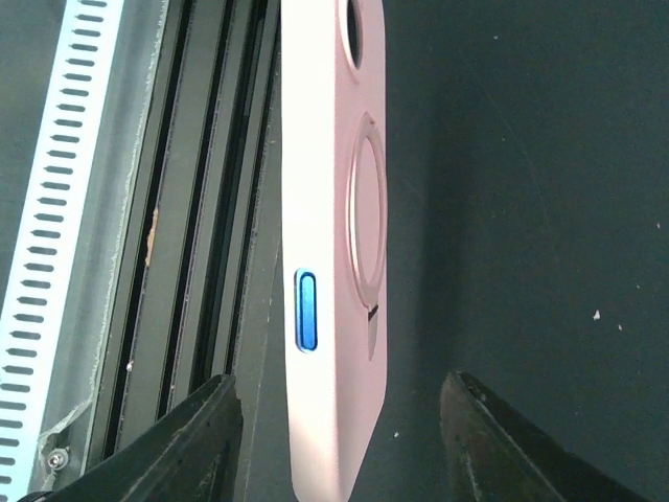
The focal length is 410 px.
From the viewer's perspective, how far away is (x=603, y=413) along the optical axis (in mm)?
271

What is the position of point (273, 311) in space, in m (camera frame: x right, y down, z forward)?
(-0.038, 0.039, 0.270)

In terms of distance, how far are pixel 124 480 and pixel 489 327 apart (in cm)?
25.9

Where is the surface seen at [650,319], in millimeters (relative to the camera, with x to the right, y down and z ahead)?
(221, 46, 278)

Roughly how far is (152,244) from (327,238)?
224 mm

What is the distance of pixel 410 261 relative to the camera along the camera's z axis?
27.6cm

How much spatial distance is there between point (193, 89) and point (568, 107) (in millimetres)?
266

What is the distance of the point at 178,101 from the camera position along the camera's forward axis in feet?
0.921

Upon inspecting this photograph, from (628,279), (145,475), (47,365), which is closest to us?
(145,475)

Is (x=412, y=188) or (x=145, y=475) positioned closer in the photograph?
(x=145, y=475)

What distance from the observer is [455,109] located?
0.948 ft

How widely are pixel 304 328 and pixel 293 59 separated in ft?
0.183

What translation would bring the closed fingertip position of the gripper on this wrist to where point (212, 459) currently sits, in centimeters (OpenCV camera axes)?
(-2.6, 0.8, -1.5)

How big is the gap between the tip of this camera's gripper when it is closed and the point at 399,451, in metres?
0.197

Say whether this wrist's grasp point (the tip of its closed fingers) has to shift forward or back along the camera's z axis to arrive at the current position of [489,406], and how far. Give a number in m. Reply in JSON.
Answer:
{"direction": "back", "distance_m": 0.021}

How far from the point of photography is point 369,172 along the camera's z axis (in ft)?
0.364

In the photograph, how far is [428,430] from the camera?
265 millimetres

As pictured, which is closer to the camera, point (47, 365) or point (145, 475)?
point (145, 475)

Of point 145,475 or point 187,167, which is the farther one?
point 187,167

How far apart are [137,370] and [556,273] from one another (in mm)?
287

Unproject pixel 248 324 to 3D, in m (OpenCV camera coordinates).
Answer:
(-0.054, 0.047, 0.268)

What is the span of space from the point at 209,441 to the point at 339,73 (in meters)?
0.078

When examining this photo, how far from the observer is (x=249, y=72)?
0.286m

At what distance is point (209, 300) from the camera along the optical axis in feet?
0.884

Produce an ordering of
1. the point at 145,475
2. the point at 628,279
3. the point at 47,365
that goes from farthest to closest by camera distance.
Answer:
the point at 628,279 → the point at 47,365 → the point at 145,475

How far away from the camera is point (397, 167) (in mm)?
283

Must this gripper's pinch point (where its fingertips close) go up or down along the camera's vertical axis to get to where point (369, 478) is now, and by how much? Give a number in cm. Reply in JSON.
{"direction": "down", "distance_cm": 11.2}
